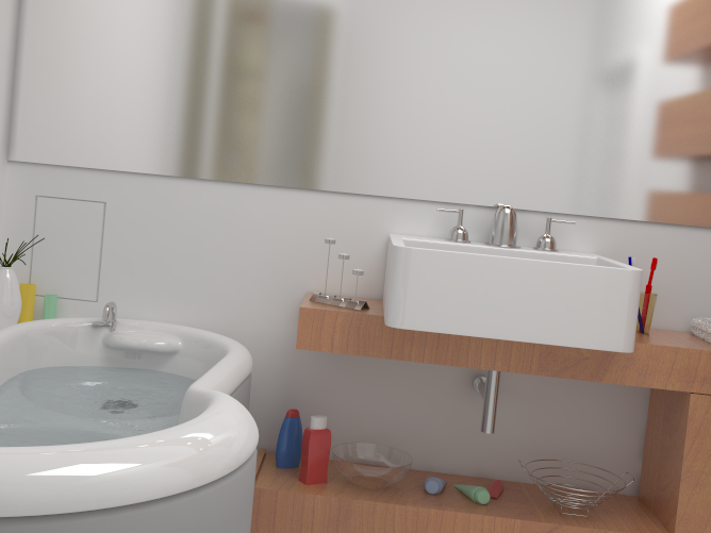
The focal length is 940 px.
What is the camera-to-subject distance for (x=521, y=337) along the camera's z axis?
2.53 metres

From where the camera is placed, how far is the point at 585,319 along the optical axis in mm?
2521

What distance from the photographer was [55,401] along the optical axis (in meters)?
2.46

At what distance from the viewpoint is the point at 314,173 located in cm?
303

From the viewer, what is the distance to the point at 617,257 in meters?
3.05

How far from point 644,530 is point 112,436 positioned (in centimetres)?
155

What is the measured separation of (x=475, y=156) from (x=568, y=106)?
1.08 feet

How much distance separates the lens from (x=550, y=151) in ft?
9.89

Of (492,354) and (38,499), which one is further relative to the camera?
(492,354)

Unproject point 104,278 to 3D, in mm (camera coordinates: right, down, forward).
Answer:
(-830, 40, 3081)

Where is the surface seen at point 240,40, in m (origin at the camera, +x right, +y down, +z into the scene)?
(-0.37, -0.73, 2.99)

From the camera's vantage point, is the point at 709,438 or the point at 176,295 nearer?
the point at 709,438

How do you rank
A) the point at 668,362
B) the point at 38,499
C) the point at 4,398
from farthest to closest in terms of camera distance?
the point at 668,362, the point at 4,398, the point at 38,499

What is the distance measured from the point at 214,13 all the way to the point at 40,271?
40.5 inches

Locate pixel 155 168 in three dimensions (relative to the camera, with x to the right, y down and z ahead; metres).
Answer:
(-0.65, -0.32, 3.04)

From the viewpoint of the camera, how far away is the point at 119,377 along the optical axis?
2.81 metres

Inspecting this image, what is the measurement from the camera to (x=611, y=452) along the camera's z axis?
3110 millimetres

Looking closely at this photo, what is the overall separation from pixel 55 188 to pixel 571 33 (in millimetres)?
1733

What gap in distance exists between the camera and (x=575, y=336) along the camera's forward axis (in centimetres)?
252

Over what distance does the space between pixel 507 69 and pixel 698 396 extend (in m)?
1.12

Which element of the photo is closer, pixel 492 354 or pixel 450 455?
pixel 492 354

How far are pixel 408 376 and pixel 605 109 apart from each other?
3.45 ft

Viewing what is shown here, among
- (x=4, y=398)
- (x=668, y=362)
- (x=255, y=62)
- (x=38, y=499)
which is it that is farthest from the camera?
(x=255, y=62)
